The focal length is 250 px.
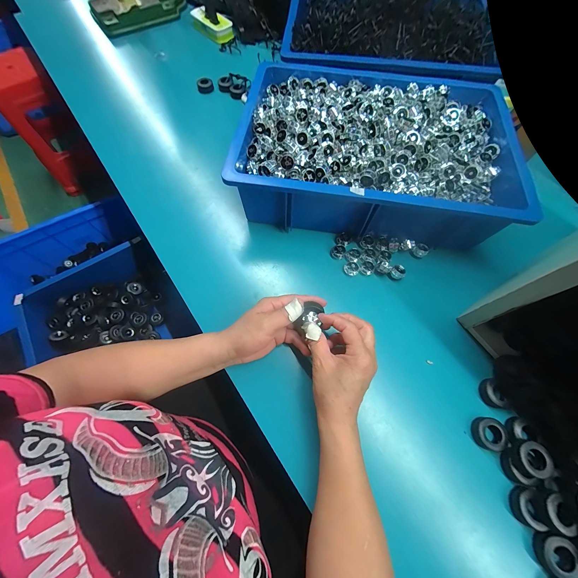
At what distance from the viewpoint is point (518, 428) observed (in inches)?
12.99

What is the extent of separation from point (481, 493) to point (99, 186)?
2.083m

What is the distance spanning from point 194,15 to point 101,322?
0.963 metres

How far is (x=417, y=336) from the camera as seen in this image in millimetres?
385

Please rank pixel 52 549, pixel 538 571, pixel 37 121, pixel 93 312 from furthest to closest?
pixel 37 121, pixel 93 312, pixel 538 571, pixel 52 549

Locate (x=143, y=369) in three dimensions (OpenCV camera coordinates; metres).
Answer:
(-0.174, 0.097, 0.297)

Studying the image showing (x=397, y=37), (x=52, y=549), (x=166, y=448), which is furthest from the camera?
(x=397, y=37)

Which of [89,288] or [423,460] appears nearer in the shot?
[423,460]

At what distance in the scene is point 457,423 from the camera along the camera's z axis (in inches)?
13.23

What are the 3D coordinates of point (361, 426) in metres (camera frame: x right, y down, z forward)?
(0.096, 0.181, 0.326)

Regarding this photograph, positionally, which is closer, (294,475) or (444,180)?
(294,475)

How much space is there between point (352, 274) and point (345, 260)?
3.0cm

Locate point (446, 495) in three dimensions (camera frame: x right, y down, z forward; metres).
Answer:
(0.195, 0.257, 0.308)

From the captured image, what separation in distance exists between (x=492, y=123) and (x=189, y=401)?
817 mm

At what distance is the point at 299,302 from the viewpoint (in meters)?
0.318

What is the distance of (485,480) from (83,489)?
43.1 cm

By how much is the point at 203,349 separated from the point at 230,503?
6.42 inches

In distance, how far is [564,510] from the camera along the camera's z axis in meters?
0.282

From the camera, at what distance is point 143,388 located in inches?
12.04

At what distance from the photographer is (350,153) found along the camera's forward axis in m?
0.391

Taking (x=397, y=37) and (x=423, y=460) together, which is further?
(x=397, y=37)

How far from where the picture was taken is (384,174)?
0.380 meters

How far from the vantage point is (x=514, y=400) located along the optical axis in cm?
34.2
